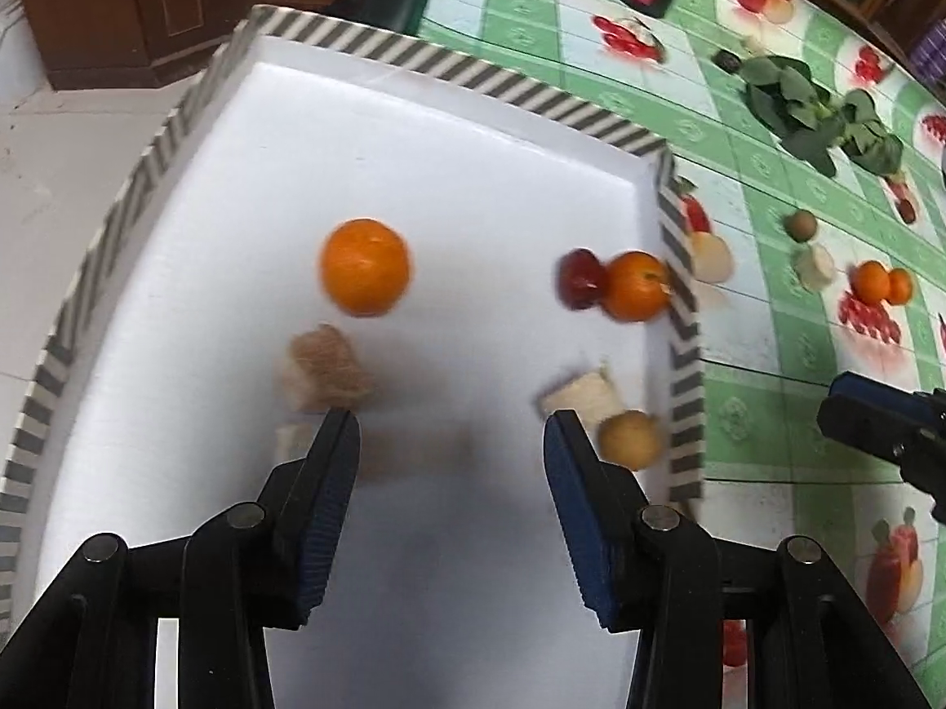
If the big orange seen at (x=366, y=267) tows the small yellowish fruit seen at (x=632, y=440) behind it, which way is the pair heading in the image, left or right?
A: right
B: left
B
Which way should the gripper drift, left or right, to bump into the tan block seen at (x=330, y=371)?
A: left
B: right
A
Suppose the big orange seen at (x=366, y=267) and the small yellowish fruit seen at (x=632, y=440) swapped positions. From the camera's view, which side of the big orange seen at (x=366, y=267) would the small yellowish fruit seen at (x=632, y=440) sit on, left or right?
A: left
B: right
A
